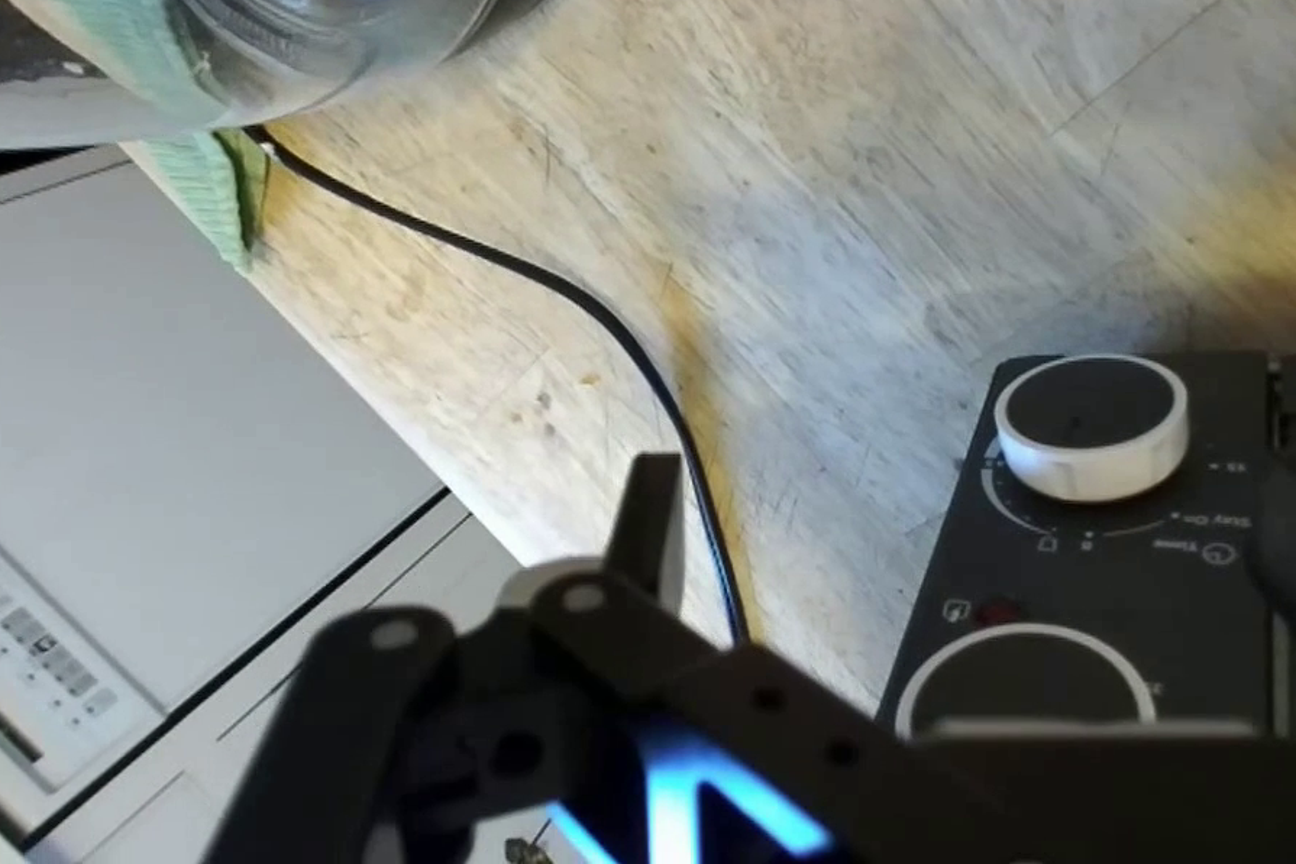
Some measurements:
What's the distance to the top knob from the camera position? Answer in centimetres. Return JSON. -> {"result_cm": 23.7}
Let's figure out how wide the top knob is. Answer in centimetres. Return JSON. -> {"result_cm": 4.0}
